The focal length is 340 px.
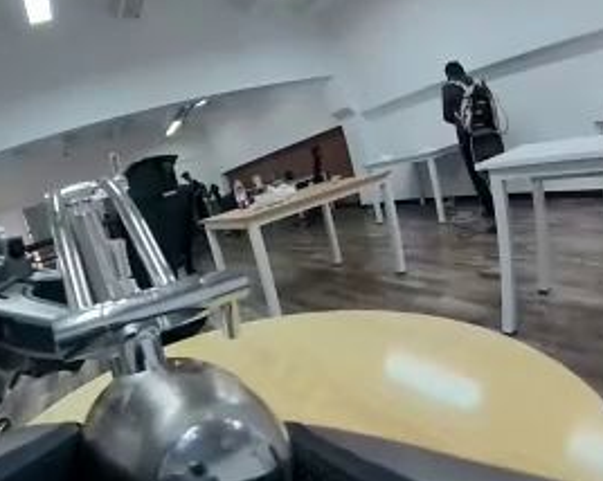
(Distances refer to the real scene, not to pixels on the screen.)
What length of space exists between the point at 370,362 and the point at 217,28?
500.1 centimetres

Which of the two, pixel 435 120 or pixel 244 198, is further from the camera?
pixel 435 120

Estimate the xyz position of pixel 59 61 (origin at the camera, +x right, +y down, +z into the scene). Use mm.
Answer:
(-2647, -2225, 3046)

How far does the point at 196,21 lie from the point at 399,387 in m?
5.01

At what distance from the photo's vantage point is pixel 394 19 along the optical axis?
4245 mm

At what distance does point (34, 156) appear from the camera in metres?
4.29

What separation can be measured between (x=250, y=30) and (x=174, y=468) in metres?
5.38

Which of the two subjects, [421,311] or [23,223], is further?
[23,223]

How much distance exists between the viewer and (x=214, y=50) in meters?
4.19

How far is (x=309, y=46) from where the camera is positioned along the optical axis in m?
4.99

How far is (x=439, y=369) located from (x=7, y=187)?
616.1 cm

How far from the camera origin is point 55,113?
3067 millimetres

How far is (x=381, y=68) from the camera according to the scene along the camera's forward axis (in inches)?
187.28

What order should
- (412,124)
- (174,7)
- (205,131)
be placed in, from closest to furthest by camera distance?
(174,7), (412,124), (205,131)

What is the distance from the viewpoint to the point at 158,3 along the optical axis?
3.63 meters

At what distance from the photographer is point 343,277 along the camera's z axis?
9.468ft

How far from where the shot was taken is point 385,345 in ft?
1.37

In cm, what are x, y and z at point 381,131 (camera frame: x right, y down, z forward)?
(123.0, -159.8, 523.3)

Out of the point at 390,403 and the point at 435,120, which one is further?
the point at 435,120

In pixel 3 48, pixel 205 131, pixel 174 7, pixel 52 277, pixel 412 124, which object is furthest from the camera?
pixel 205 131

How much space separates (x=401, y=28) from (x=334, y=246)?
3111mm

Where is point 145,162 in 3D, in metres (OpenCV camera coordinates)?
(-0.627, -0.336, 1.287)

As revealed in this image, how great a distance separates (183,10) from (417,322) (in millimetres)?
4966
